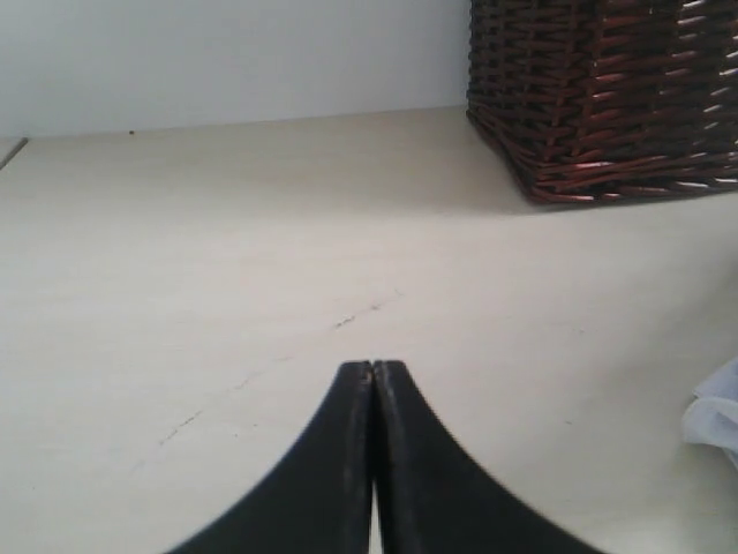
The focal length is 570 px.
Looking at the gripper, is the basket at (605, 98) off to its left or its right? Right
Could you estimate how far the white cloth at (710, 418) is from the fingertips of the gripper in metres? Approximately 0.258 metres
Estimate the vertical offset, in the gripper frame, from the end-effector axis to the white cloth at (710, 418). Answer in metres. 0.114 metres down
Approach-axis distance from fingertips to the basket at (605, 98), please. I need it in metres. Approximately 0.330 metres
